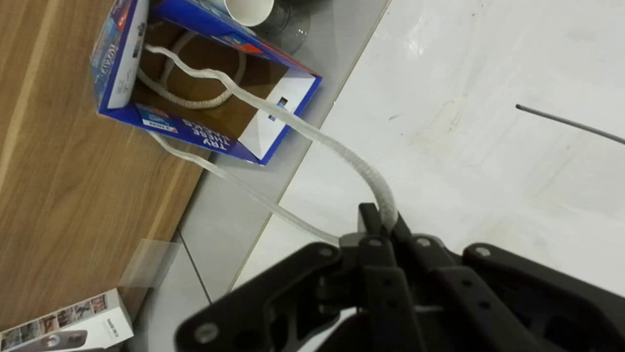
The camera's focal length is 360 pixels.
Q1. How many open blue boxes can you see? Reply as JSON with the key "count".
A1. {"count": 1}

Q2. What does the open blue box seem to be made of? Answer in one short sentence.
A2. It seems to be made of cardboard.

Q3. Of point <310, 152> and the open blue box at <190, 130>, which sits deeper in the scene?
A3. Point <310, 152>.

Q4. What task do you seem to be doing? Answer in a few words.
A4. Handling a white cord at a box

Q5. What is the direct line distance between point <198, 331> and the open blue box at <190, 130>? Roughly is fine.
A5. About 45 cm, straight-line.

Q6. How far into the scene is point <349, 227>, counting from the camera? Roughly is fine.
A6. The camera is 50 cm from point <349, 227>.

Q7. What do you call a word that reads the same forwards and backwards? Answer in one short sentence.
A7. It is called a palindrome.

